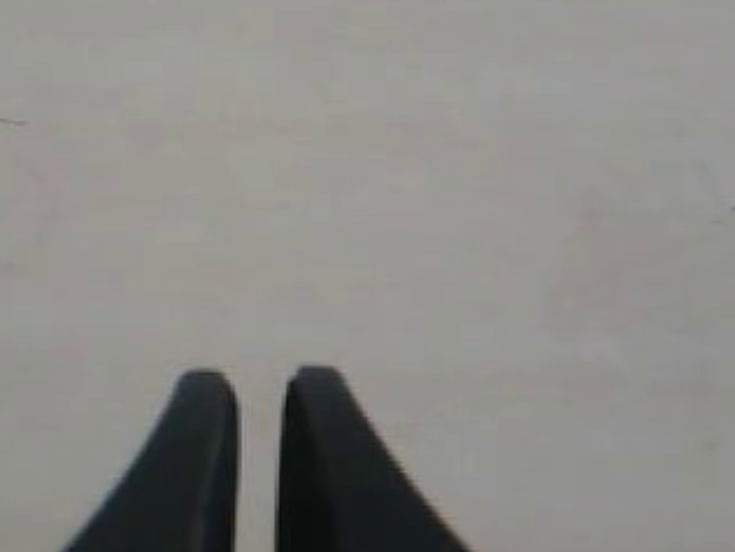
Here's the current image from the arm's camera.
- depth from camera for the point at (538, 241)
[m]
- Estimated at 0.423 m.
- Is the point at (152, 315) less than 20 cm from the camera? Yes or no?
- No
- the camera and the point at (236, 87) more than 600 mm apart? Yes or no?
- No
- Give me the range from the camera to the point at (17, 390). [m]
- 0.353 m.
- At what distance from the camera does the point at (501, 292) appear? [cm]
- Approximately 40.0 cm.
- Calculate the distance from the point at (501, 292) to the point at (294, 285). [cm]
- Just about 7.1 cm.
